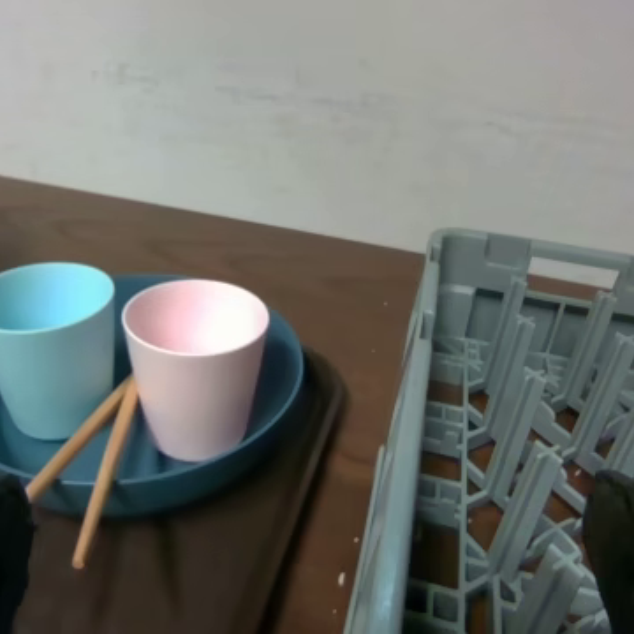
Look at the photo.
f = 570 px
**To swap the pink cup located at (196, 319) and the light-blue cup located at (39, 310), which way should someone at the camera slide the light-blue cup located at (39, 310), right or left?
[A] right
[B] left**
[A] right

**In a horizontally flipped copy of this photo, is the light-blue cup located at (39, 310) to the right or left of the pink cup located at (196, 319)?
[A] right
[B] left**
[A] right

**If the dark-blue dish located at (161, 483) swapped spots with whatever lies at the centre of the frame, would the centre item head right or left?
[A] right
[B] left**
[B] left

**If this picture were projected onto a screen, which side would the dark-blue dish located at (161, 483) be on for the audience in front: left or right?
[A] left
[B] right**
[A] left

